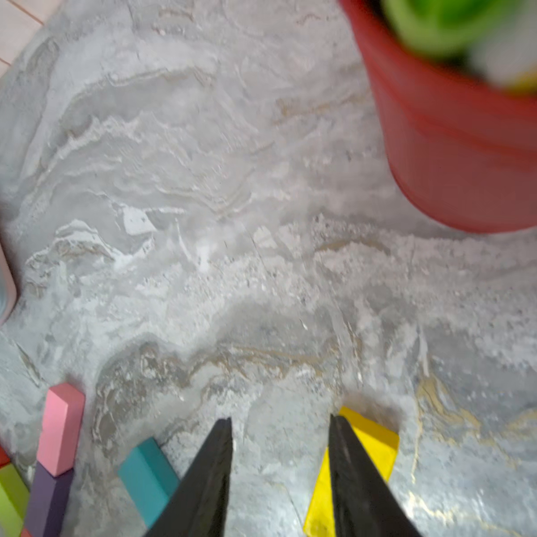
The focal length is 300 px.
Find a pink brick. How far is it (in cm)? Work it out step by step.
Pixel: (66, 399)
Opposite edges: (42, 426), (78, 433)
Span in the image = sqrt((78 - 42)**2 + (433 - 426)**2) = 37 px
Real span ~ 3.0 cm
Distance from the camera = focal length * real span / span in the image = 300 * 3.0 / 37 = 24.3 cm
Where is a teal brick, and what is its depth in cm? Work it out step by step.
Pixel: (149, 478)
Opposite edges: (129, 494), (173, 469)
Span in the image = sqrt((173 - 129)**2 + (494 - 469)**2) = 51 px
Real span ~ 3.4 cm
Distance from the camera = focal length * real span / span in the image = 300 * 3.4 / 51 = 20.0 cm
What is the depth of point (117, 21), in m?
0.242
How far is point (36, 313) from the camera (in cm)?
28.2
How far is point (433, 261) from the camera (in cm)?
14.4
